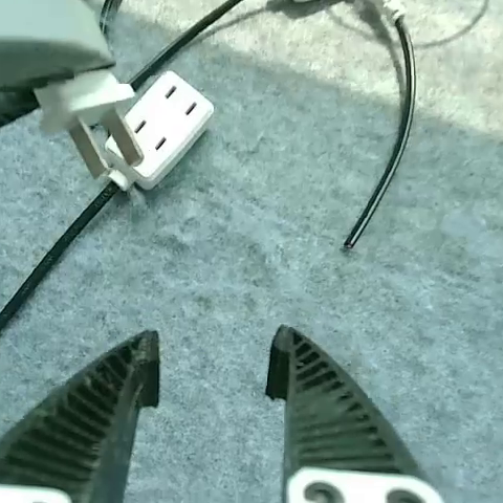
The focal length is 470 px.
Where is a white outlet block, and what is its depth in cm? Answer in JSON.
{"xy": [163, 119], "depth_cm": 21.0}
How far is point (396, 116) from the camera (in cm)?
22.9
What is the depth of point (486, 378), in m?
0.195
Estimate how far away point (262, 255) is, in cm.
21.1
